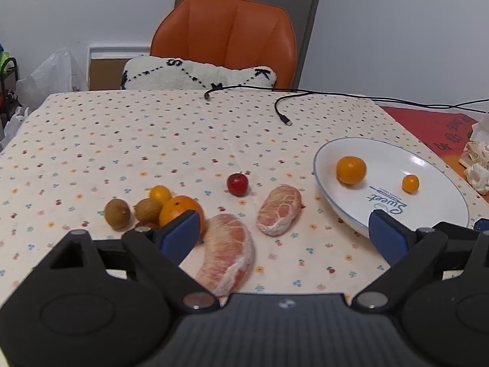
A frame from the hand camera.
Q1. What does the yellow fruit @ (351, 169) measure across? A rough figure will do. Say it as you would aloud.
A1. Thirty-seven millimetres.

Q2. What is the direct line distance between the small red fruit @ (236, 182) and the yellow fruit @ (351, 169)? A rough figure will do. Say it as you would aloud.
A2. One hundred thirty-nine millimetres.

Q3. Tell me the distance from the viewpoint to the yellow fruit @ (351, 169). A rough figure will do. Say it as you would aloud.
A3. Three hundred fifty-five millimetres.

